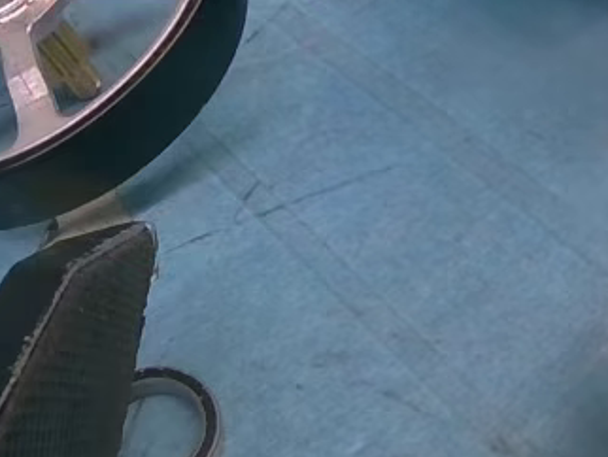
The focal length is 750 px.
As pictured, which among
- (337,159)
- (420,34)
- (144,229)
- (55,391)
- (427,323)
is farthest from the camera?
(420,34)

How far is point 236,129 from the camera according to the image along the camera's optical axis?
0.154m

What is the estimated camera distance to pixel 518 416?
11.0cm

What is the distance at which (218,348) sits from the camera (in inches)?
4.76

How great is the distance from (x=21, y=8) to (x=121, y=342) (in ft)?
0.239

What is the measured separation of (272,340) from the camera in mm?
121

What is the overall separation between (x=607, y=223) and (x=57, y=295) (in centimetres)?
9.8

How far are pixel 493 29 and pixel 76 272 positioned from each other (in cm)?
12.6

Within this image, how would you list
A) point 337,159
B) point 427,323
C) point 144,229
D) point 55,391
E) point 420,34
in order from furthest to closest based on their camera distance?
1. point 420,34
2. point 337,159
3. point 427,323
4. point 144,229
5. point 55,391

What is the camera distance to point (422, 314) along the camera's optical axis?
0.402ft

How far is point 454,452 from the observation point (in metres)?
0.107

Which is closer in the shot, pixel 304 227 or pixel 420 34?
pixel 304 227

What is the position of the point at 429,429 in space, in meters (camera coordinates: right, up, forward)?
(0.019, -0.030, 0.110)

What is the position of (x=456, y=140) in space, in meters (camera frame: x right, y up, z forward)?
(0.031, 0.018, 0.148)

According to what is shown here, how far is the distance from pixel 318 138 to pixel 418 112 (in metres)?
0.022

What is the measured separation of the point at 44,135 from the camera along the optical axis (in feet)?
0.392

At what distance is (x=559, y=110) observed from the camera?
0.153m

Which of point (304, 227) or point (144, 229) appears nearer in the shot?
point (144, 229)

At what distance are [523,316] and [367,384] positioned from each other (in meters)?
0.029

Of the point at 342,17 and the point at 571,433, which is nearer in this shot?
the point at 571,433

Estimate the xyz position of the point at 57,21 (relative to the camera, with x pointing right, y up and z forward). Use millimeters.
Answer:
(-46, 38, 137)

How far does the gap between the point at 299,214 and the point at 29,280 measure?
0.066m

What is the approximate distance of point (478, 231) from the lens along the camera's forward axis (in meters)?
0.133
